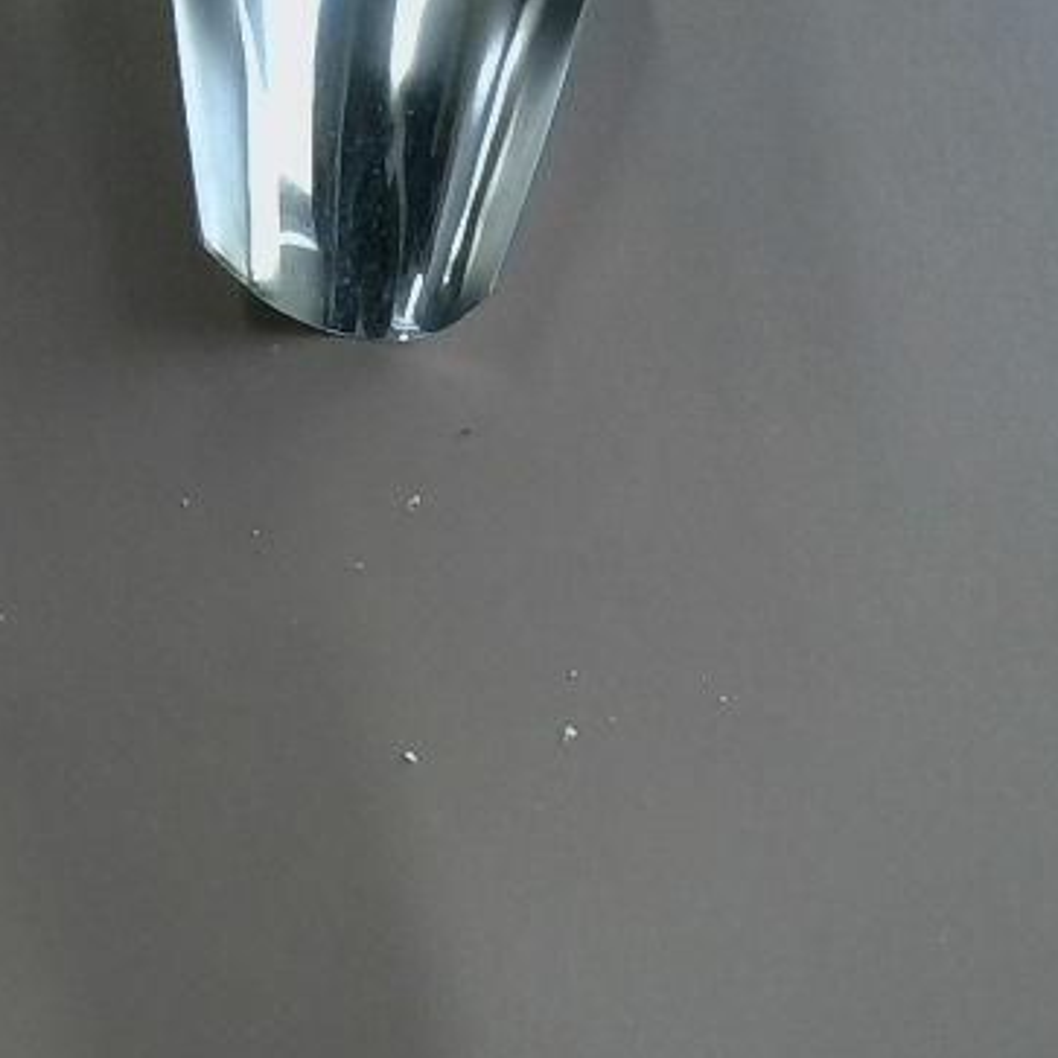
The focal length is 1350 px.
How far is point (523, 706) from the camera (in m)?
0.33
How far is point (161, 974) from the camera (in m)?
0.34
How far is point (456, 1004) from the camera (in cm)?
33.4
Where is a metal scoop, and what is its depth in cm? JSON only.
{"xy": [371, 45], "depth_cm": 29.9}
